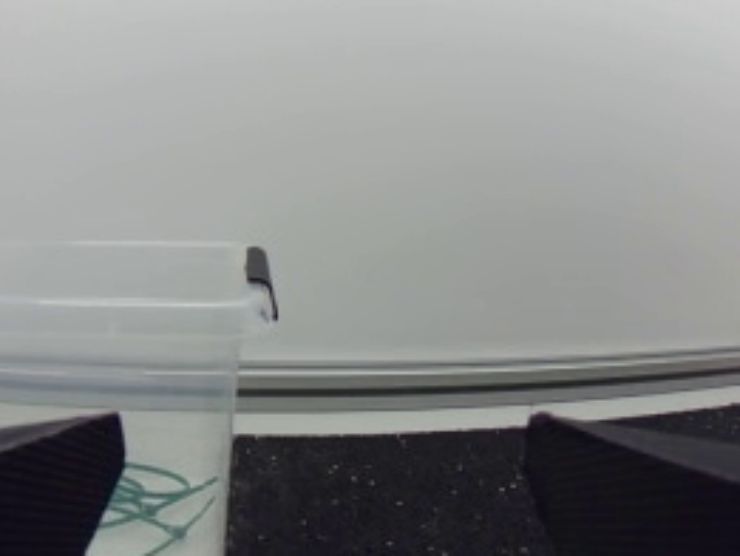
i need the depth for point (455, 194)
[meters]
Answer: 0.640m
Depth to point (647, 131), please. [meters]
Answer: 0.663m
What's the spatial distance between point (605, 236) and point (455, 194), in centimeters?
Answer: 18.4cm
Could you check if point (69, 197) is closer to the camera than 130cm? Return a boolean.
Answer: true
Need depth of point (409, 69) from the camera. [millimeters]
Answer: 605mm
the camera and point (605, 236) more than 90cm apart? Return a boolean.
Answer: false
